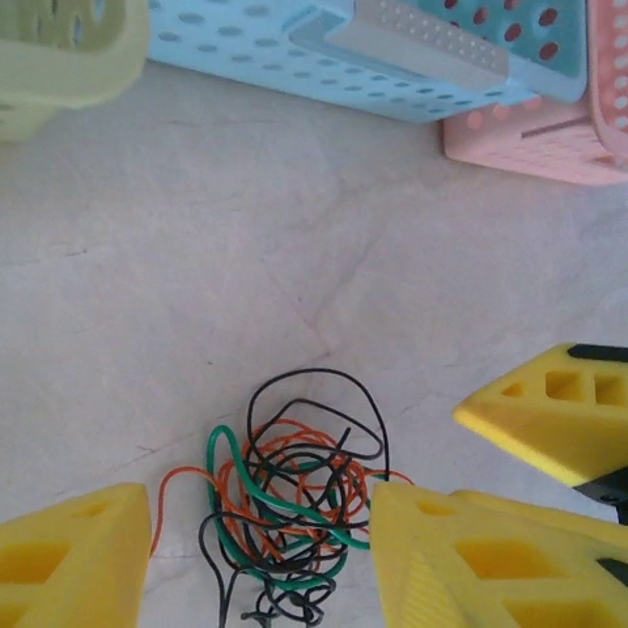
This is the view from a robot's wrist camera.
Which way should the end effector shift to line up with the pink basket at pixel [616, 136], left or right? right
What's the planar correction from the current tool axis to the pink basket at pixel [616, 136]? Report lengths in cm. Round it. 16 centimetres right and 4 centimetres up
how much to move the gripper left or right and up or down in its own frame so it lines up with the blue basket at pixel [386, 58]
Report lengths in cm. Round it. 4 centimetres right and 7 centimetres up
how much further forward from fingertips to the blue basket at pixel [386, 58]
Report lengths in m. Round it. 0.11 metres
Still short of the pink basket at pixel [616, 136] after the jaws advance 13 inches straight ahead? no
